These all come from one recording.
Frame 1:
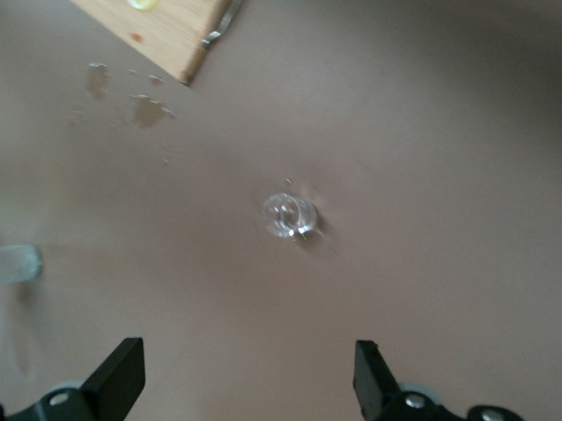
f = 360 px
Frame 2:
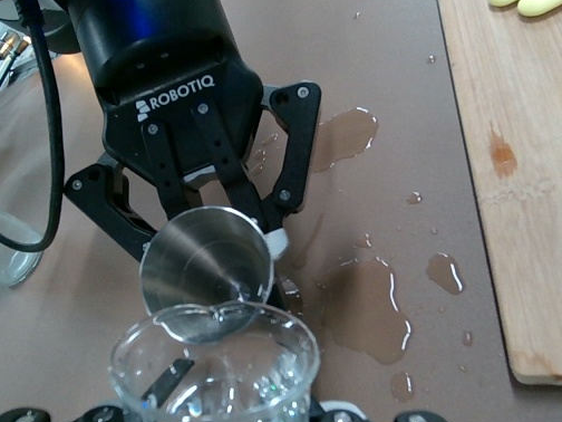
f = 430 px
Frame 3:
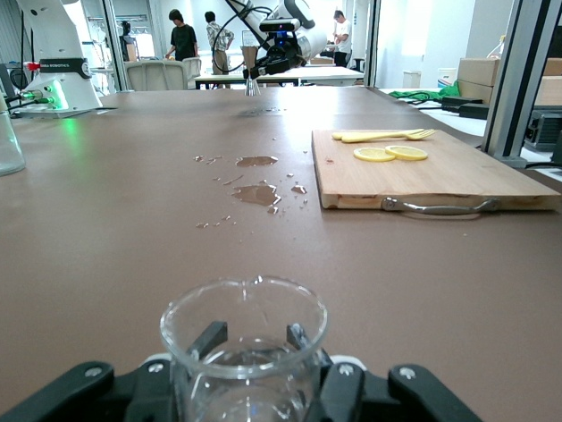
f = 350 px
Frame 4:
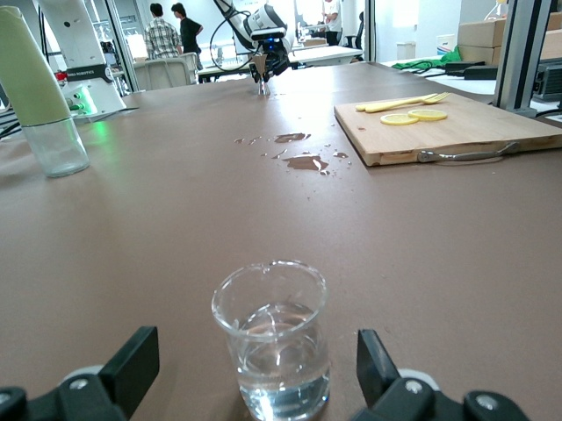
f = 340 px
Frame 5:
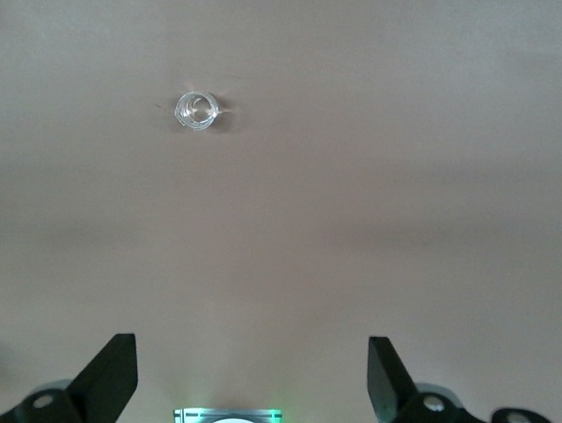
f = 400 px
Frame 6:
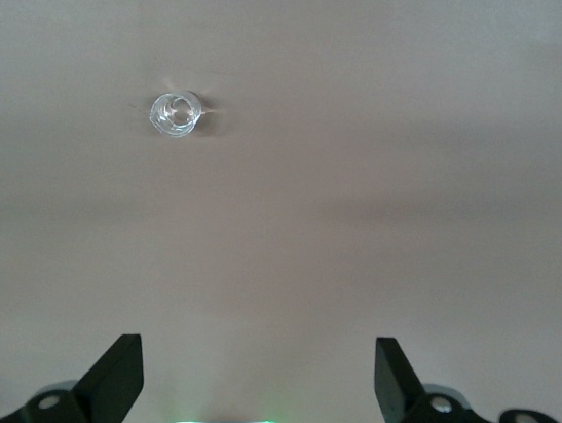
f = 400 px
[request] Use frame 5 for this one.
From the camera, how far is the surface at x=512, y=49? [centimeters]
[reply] 53.8 centimetres
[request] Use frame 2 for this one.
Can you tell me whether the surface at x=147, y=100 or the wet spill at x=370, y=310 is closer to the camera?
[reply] the surface at x=147, y=100
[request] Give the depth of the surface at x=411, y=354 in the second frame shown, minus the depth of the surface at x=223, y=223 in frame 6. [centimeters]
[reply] -32.5 centimetres
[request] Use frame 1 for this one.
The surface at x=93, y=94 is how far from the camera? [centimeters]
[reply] 63.9 centimetres
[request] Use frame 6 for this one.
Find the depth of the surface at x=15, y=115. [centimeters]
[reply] 48.7 centimetres
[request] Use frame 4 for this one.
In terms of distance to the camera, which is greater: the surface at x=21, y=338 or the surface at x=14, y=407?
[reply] the surface at x=21, y=338
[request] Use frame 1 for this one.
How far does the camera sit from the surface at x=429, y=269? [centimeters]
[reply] 40.1 centimetres
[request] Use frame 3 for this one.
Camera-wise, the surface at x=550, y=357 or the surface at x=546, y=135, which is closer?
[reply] the surface at x=550, y=357
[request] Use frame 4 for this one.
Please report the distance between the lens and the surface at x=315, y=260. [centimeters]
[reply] 25.8 centimetres
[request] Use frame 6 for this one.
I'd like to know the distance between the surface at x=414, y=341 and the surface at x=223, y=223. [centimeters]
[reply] 36.6 centimetres
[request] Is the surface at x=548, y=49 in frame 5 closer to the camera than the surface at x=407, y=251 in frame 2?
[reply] nope
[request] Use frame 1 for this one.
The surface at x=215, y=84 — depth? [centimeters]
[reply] 52.6 centimetres
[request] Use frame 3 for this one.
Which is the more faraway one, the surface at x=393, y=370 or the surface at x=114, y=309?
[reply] the surface at x=114, y=309
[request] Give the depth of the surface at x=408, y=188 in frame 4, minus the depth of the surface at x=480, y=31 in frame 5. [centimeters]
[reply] -17.9 centimetres
